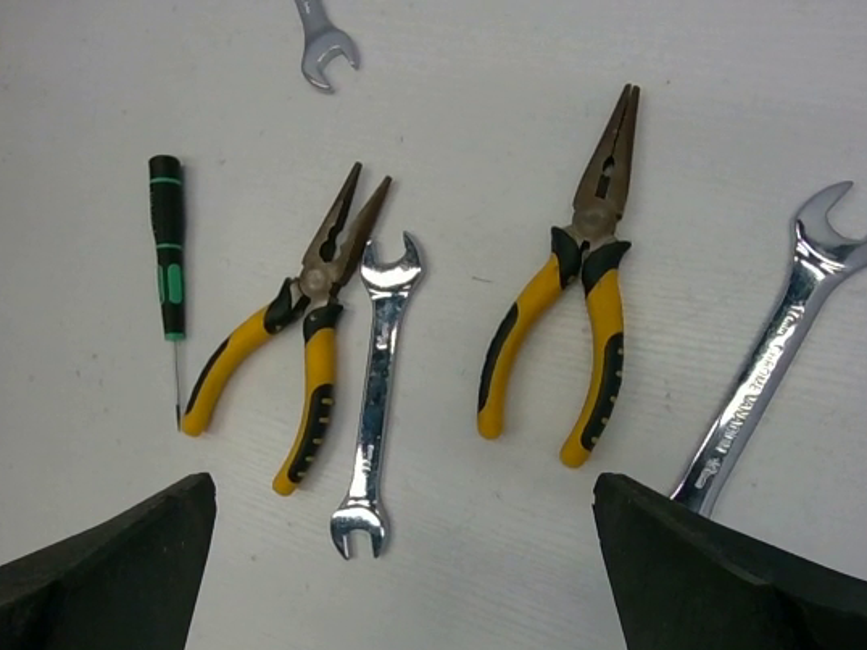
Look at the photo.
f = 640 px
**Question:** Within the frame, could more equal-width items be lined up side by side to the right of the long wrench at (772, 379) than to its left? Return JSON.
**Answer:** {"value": "no"}

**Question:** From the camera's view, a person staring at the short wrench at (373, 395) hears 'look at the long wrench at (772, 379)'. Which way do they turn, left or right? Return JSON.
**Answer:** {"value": "right"}

